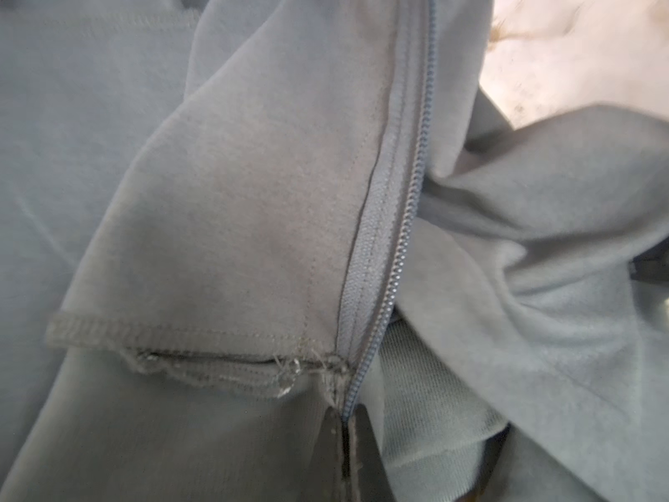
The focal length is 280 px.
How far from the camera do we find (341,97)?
111 mm

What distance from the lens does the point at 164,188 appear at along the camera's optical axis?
0.102 meters

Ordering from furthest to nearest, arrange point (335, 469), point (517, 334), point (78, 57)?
1. point (78, 57)
2. point (517, 334)
3. point (335, 469)

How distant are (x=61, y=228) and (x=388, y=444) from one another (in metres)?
0.142

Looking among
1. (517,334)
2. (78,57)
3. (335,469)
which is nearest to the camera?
(335,469)

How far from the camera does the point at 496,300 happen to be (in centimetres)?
10.0

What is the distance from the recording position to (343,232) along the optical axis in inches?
4.06

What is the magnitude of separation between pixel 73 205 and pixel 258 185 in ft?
0.227

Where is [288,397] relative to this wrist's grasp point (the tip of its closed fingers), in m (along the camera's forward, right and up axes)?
(0.010, -0.019, 0.005)

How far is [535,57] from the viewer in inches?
7.63

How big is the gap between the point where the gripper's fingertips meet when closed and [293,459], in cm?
2.1

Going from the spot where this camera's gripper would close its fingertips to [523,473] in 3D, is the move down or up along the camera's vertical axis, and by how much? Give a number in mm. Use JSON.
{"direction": "down", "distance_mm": 24}

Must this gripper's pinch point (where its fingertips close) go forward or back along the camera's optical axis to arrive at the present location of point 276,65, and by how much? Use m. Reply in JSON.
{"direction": "forward", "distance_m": 0.021}

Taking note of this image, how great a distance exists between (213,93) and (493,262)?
12.0cm

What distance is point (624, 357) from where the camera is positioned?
0.098 meters

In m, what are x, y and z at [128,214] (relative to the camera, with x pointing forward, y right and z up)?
(0.099, -0.071, 0.011)

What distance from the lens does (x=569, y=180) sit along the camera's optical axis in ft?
0.326

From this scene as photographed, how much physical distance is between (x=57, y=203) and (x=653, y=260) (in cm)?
22.4

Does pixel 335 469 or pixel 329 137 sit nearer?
pixel 335 469

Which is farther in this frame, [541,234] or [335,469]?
[541,234]

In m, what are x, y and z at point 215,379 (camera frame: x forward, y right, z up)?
(0.101, -0.043, -0.044)

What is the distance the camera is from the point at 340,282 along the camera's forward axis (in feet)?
0.331

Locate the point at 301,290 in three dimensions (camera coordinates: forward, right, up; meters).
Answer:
(0.103, -0.012, -0.014)

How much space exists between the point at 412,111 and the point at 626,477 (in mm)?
140

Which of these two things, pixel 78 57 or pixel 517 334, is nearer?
pixel 517 334

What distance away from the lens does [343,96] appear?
111 mm
